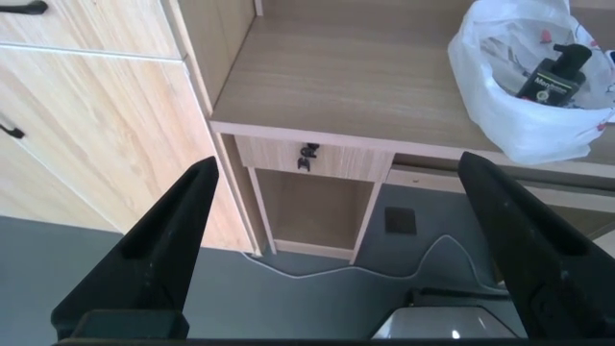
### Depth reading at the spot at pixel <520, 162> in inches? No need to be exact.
It's roughly 18 inches from the lens.

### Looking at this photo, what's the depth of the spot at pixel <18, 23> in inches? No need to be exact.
Maybe 17 inches.

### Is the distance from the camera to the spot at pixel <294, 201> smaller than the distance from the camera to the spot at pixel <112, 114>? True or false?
false

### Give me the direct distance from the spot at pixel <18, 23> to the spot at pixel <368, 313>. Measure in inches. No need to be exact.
~41 inches

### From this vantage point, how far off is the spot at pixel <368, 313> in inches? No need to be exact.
Its depth is about 40 inches.

